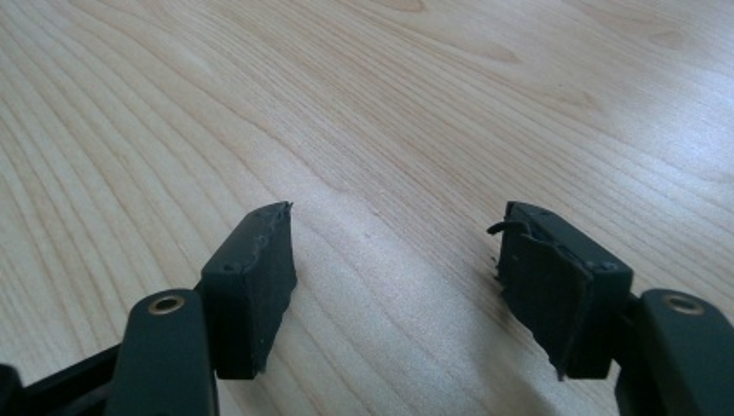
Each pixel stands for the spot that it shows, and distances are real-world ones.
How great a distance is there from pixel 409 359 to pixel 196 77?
13.3 centimetres

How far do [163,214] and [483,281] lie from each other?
3.95 inches

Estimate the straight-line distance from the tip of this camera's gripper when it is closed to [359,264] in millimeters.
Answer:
15

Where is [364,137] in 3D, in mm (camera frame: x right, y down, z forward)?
(-1, -25, 134)

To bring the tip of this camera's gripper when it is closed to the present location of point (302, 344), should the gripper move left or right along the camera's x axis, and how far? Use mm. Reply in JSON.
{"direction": "left", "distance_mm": 26}

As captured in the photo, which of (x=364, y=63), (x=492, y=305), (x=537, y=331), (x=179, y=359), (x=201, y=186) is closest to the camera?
(x=179, y=359)

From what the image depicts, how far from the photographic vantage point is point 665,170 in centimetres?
12.6

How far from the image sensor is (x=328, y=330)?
0.329 feet

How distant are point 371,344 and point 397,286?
0.017 m

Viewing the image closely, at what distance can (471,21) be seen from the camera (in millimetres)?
168

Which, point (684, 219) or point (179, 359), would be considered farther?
point (684, 219)

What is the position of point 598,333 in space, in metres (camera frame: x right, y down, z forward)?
(0.041, 0.022, 0.067)

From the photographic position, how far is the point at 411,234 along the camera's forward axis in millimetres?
115

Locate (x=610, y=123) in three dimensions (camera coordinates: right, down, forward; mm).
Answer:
(89, -31, 137)

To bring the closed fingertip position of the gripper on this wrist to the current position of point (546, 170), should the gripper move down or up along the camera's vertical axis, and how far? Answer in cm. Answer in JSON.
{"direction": "up", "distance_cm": 1.9}

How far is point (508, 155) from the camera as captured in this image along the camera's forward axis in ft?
0.425

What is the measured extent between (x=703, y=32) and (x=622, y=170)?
96 millimetres

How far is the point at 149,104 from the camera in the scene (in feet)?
0.469

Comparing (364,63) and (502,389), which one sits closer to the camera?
(502,389)

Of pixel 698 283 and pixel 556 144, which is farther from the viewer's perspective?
pixel 556 144

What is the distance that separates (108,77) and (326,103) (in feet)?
0.297

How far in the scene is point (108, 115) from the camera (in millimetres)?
140

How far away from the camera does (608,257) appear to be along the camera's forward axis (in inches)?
2.62

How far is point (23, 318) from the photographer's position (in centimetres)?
10.2

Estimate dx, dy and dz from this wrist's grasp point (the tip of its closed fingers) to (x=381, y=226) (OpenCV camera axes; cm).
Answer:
(-0.4, -0.1, 0.4)

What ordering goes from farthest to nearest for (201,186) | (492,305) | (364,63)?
(364,63) → (201,186) → (492,305)

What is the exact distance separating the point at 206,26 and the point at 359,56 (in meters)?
0.072
